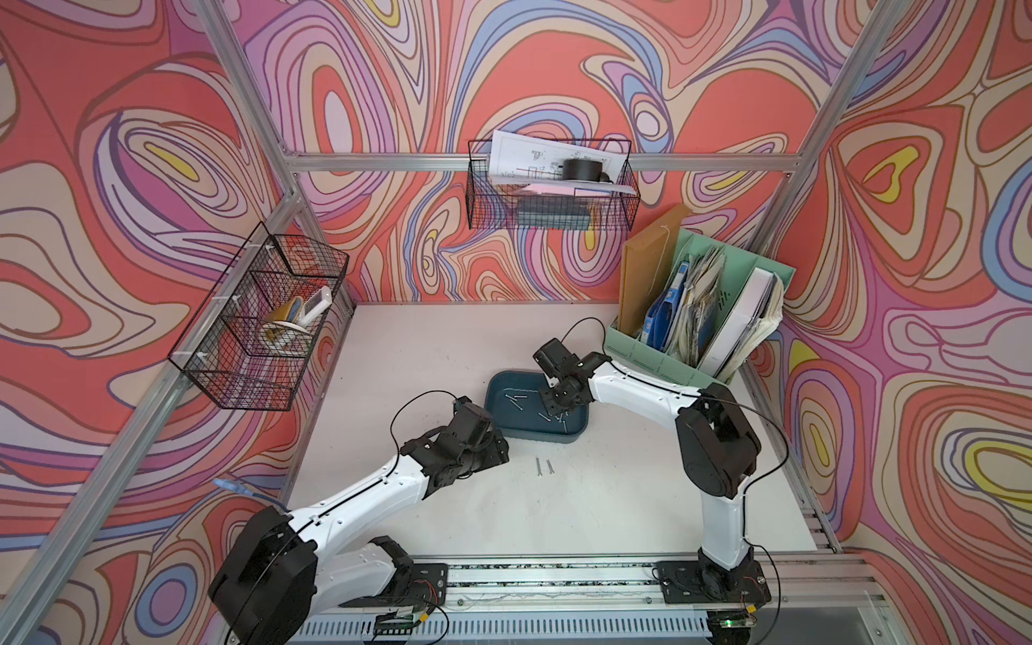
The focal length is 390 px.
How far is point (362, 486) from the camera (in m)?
0.511
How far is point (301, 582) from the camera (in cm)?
39.8
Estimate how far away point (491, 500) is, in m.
0.854
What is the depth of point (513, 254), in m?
1.144
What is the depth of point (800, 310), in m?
0.933
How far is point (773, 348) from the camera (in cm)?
104.9
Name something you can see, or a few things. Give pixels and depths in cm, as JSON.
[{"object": "teal plastic storage tray", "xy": [512, 401], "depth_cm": 100.4}, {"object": "stack of papers in organizer", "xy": [690, 337], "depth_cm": 95.6}, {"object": "brown cardboard folder", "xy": [648, 262], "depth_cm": 98.1}, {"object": "white binder", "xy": [740, 319], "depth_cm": 85.0}, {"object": "aluminium base rail", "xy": [608, 601], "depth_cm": 74.0}, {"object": "blue folder", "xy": [658, 323], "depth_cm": 100.8}]
